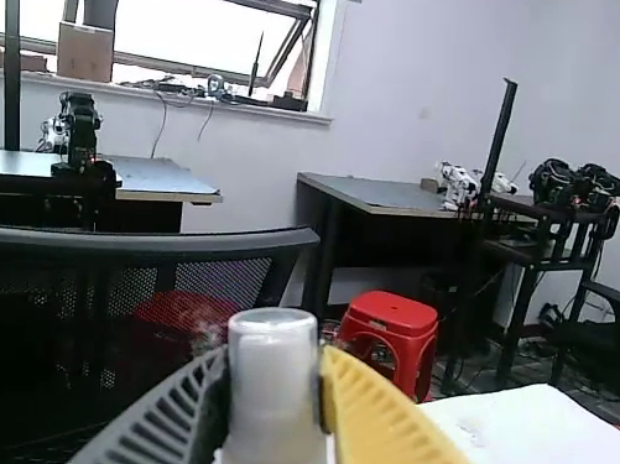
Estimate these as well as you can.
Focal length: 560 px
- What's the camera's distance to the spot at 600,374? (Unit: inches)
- 61.4in.
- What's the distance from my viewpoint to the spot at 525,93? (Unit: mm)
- 2668mm.
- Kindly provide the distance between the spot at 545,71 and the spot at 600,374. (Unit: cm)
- 155.8cm.
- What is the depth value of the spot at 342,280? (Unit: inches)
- 90.8in.
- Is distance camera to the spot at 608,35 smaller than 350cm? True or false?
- True.
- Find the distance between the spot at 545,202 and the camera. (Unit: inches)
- 76.2in.
